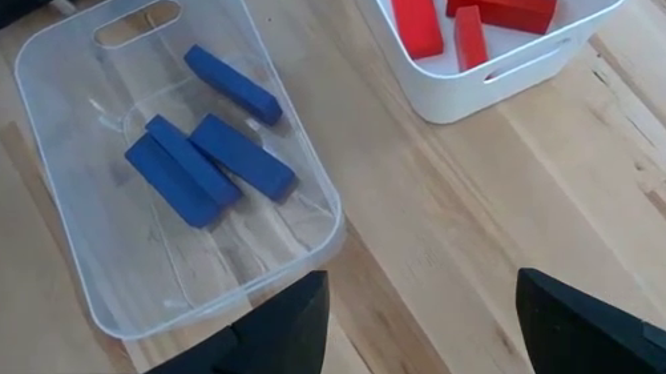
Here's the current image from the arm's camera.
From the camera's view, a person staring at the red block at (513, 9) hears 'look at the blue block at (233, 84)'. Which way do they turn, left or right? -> Left.
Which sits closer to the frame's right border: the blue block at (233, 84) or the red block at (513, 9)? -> The red block.
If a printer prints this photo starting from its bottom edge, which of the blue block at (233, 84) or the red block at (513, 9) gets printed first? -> The blue block.
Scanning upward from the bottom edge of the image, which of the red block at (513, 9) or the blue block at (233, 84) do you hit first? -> The blue block.
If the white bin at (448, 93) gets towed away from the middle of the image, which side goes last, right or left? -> Left.
